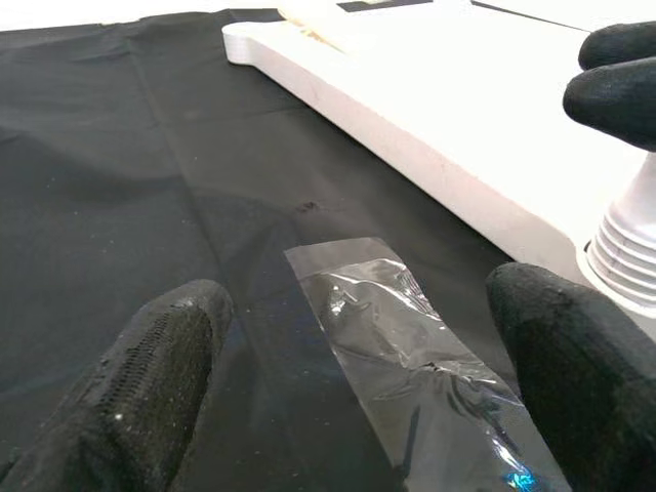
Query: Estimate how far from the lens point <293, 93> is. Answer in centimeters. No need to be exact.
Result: 40 centimeters
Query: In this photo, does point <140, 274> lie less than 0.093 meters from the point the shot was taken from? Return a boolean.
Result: False
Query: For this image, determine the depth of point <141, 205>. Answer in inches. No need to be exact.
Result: 10 inches
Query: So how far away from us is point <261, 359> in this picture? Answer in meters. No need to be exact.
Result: 0.19 meters
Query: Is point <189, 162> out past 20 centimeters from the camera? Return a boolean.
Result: True
